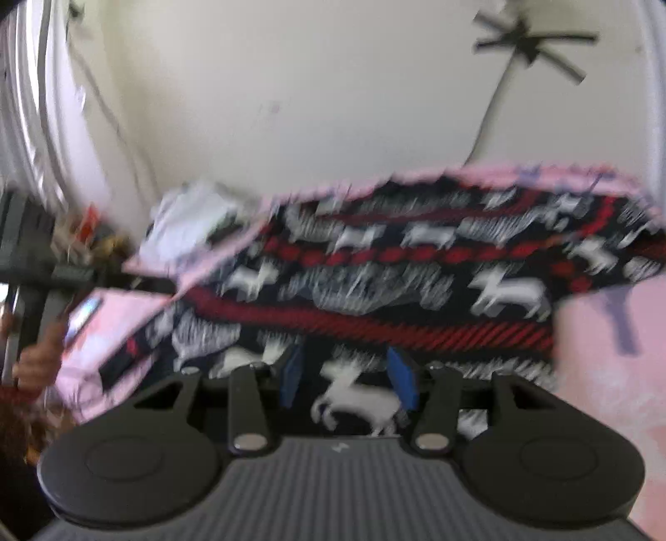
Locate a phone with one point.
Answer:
(79,321)

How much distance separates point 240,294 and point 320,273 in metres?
0.092

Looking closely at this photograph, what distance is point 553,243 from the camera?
9.47 inches

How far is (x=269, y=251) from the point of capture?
15.48 inches

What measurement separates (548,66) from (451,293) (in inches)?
16.80

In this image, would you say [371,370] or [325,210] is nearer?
[371,370]

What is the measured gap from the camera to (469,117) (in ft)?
1.391

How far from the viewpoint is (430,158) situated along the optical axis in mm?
494

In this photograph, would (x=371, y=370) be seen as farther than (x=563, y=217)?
No

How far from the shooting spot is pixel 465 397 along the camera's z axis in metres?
0.080

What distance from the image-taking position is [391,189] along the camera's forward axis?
47.6 cm

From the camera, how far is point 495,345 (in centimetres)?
17.3

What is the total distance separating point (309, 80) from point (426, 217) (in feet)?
1.156

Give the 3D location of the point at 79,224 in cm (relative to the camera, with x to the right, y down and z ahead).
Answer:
(-95.1, -19.6, 82.1)

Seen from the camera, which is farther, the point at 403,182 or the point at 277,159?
the point at 277,159

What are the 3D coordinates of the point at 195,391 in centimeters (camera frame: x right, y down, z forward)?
(-3.9, 3.1, 7.3)

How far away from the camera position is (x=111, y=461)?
4.1cm

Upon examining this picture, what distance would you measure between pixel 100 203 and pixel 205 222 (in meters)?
0.577
